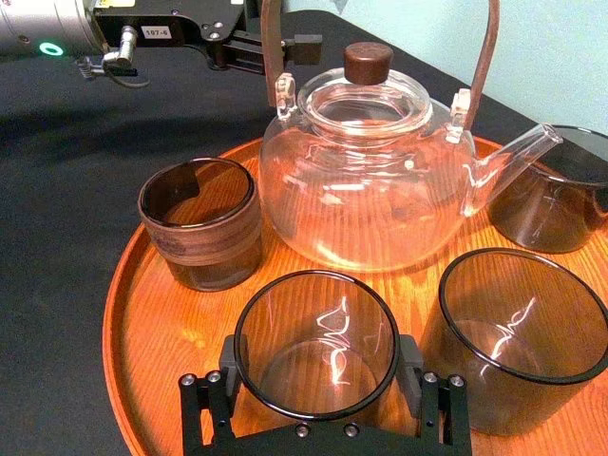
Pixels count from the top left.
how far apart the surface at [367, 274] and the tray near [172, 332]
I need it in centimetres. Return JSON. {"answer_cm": 12.6}
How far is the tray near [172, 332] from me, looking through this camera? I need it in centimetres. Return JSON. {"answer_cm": 22.0}
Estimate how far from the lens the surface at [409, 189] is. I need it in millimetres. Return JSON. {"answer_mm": 208}
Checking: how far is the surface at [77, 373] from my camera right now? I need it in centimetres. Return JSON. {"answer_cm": 20.9}
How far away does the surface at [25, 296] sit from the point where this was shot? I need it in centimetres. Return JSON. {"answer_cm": 25.1}
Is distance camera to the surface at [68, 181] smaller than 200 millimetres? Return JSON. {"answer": false}
